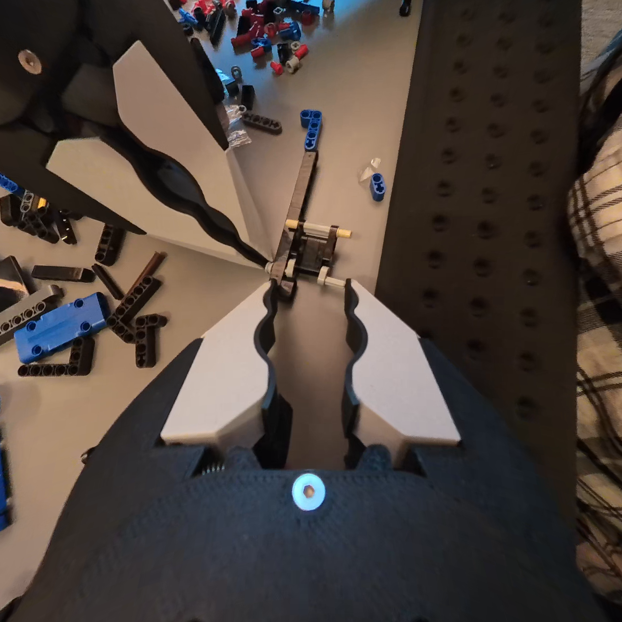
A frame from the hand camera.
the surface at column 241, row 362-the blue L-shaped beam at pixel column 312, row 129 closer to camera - the surface at column 241, row 362
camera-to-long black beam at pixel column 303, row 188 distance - 16.9 centimeters
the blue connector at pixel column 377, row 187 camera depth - 16.6 centimeters
